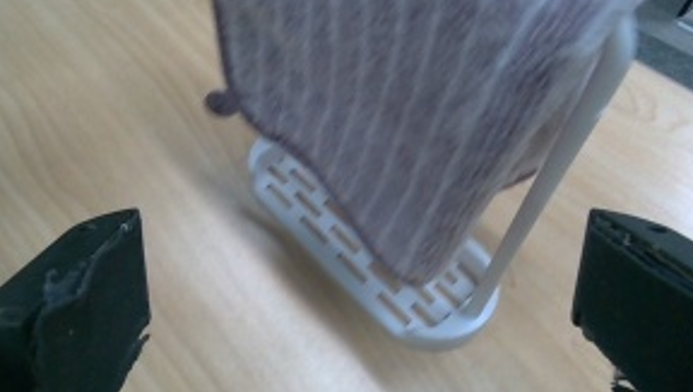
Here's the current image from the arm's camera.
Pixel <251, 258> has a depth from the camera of twenty-nine centimetres.
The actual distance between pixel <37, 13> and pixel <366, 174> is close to thirty-six centimetres.
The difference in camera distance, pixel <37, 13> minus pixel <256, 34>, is twenty centimetres.
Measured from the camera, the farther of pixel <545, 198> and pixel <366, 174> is pixel <366, 174>.
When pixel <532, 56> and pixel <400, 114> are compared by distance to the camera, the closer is pixel <532, 56>.
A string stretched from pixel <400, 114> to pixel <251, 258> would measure fourteen centimetres.
